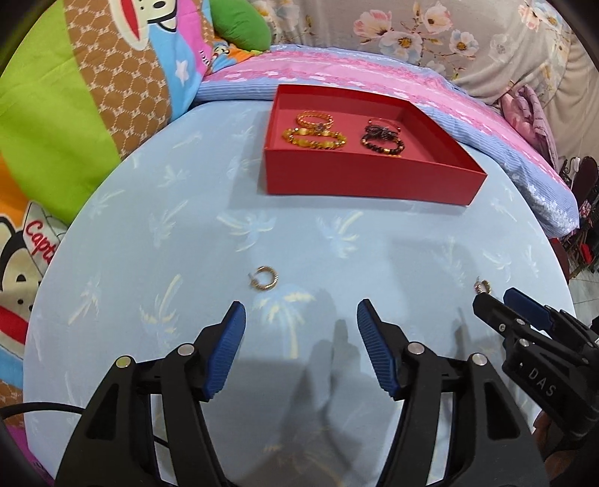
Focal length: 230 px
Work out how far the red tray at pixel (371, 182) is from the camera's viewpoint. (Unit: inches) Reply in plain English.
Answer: Approximately 7.9 inches.
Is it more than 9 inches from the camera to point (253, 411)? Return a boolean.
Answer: false
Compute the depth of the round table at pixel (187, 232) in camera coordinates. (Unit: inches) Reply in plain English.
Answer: Depth: 7.1 inches.
